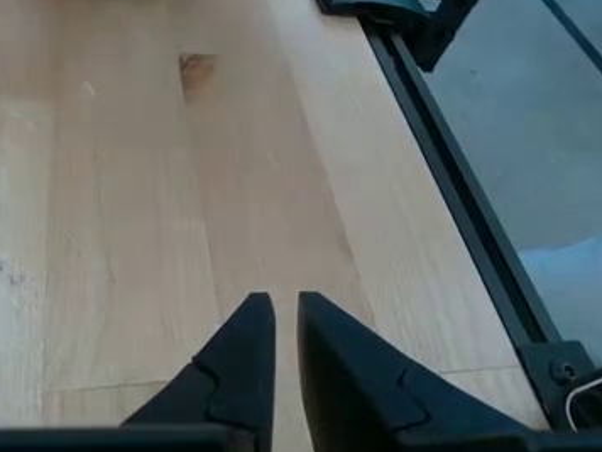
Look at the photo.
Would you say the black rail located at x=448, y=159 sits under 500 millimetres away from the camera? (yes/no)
Yes.

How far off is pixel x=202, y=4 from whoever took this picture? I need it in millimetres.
239 millimetres.

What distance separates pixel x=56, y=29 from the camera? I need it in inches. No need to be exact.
8 inches.

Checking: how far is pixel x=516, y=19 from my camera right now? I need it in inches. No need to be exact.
87 inches.

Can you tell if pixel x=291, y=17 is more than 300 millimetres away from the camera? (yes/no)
No.

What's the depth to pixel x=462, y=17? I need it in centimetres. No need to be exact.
55 centimetres.

